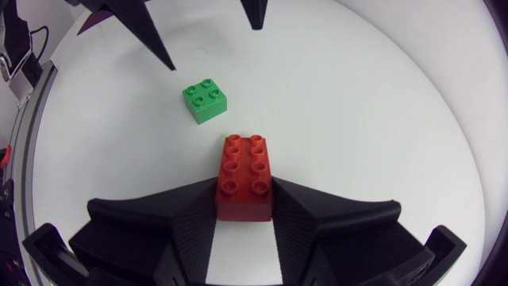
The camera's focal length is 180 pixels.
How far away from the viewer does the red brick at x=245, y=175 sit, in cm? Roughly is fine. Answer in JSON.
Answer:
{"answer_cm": 11}
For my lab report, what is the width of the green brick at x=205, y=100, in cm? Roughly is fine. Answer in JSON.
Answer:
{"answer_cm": 3}
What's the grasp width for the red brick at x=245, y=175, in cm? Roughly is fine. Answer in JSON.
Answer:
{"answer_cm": 3}
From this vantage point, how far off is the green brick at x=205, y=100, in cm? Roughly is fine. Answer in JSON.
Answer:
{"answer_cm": 16}
